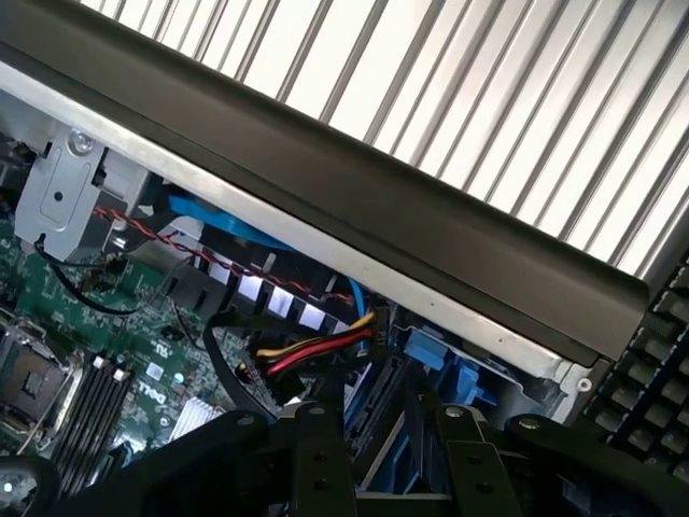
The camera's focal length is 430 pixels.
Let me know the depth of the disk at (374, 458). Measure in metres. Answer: Around 0.188m.
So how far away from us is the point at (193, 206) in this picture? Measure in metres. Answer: About 0.188m.
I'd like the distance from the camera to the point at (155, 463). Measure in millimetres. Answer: 83mm.
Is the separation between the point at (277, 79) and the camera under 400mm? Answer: yes
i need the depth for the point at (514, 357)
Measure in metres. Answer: I'd say 0.157m.
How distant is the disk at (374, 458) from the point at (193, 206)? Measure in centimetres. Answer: My estimate is 13.8cm.
